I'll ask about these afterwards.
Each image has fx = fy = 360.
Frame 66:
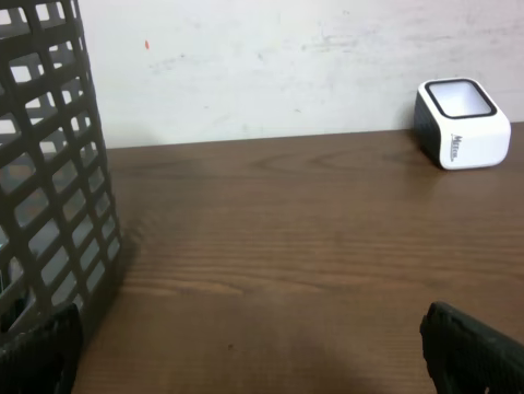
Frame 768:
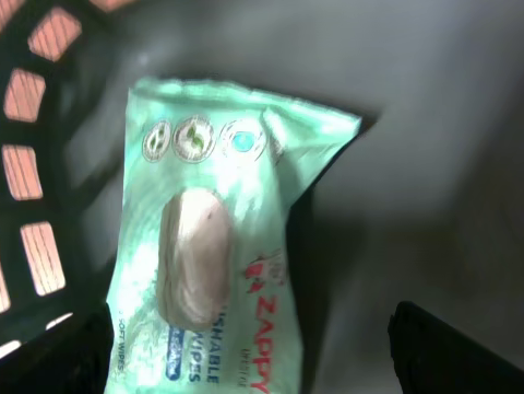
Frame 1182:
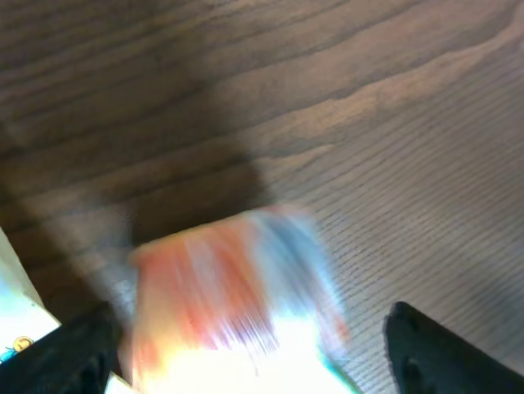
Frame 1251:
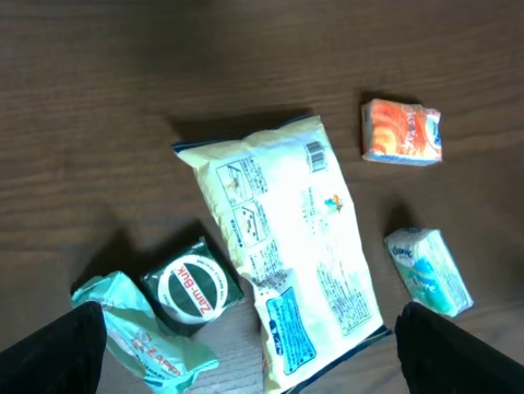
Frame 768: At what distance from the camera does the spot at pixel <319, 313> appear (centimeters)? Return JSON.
{"answer_cm": 13.3}
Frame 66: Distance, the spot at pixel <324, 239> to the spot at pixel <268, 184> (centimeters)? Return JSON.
{"answer_cm": 13.4}
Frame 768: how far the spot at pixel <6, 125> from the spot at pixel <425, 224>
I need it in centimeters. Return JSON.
{"answer_cm": 15.0}
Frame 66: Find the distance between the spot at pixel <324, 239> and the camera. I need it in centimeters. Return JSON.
{"answer_cm": 37.8}
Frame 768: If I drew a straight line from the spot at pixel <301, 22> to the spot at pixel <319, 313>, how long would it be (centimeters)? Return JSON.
{"answer_cm": 10.7}
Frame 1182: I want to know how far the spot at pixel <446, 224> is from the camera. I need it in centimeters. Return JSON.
{"answer_cm": 20.8}
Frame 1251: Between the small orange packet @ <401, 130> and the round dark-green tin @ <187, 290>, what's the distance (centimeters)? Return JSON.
{"answer_cm": 23.0}
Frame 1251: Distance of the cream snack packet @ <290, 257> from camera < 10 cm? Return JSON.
{"answer": false}
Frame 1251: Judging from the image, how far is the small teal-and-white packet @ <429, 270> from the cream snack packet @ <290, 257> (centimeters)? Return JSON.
{"answer_cm": 11.8}
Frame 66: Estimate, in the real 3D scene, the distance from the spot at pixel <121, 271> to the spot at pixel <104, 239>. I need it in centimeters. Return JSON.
{"answer_cm": 8.5}
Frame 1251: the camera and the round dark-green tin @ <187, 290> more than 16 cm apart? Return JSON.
{"answer": true}
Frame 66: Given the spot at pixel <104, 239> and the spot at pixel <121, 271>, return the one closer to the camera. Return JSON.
{"answer": "spot at pixel <104, 239>"}
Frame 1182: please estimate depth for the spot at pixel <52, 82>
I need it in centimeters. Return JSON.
{"answer_cm": 14.5}
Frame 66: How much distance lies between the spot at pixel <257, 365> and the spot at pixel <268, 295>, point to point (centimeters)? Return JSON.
{"answer_cm": 6.9}
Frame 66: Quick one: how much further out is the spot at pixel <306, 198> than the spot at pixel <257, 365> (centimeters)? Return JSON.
{"answer_cm": 18.6}
